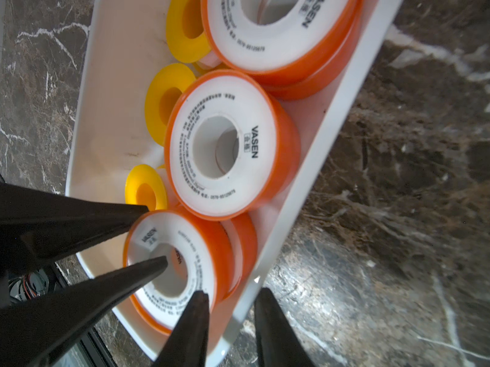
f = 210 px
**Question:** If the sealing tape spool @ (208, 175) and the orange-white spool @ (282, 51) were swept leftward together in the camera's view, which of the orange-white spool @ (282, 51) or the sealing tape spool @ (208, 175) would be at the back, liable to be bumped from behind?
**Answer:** the orange-white spool

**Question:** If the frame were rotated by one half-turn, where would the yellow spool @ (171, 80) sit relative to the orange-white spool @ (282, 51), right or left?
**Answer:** right

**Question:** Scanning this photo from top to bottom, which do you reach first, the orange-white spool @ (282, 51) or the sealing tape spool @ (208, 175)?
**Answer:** the orange-white spool

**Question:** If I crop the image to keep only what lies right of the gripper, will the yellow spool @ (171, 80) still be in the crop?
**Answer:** no

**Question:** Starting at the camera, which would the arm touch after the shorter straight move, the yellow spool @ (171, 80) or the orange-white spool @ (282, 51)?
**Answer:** the orange-white spool

